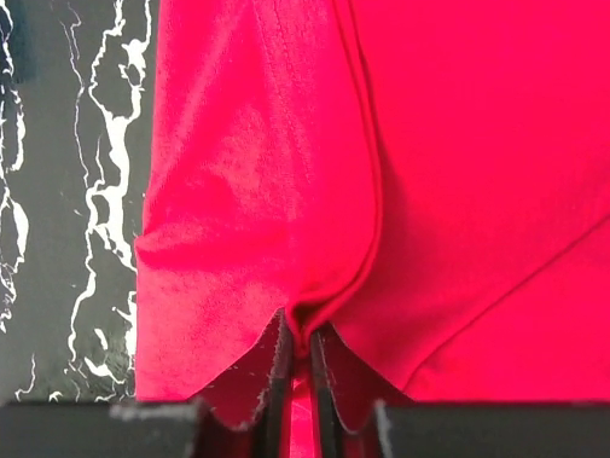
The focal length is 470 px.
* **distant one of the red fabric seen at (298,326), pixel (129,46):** pixel (129,46)
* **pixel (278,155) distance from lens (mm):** 148
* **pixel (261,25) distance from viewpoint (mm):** 138
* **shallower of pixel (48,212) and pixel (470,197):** pixel (470,197)
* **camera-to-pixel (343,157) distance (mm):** 134
